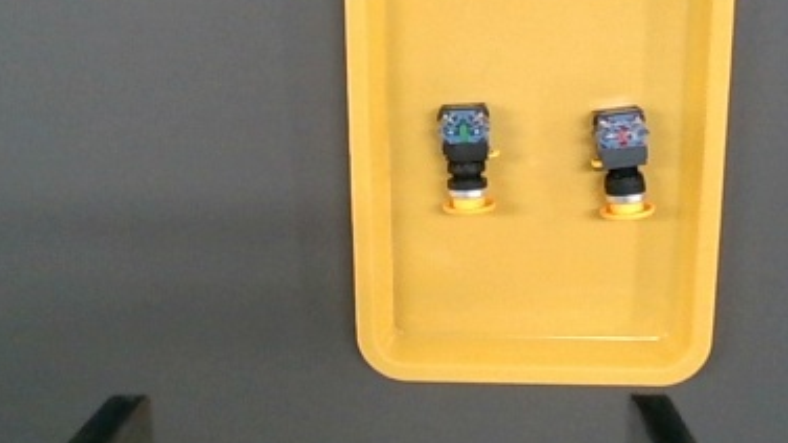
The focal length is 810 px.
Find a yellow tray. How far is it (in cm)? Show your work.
Position in the image: (544, 26)
Edge pixels: (352, 157), (722, 157)
Apparent size = 722 - 352 = 370 px
Actual size ~ 26.1 cm
Distance = focal length * actual size / apparent size = 810 * 26.1 / 370 = 57.1 cm
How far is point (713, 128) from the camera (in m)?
0.560
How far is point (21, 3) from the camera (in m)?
0.612
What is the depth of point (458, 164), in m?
0.576
